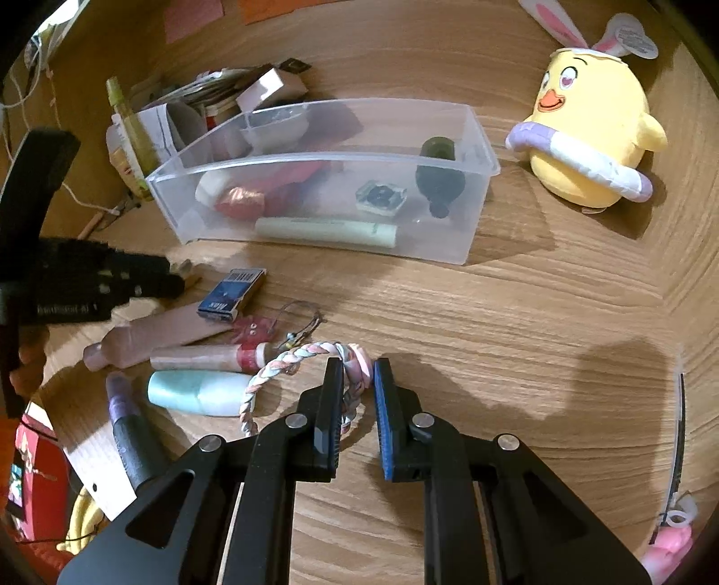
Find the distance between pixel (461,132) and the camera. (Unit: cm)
Depth: 22.4 centimetres.
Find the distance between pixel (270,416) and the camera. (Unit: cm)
Depth: 12.5 centimetres.
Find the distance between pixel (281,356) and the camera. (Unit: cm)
Depth: 11.6 centimetres.
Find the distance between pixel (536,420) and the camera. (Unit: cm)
Depth: 10.7 centimetres.
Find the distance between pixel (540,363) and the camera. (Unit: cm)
Depth: 12.5 centimetres.
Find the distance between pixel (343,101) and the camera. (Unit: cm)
Depth: 23.0 centimetres.
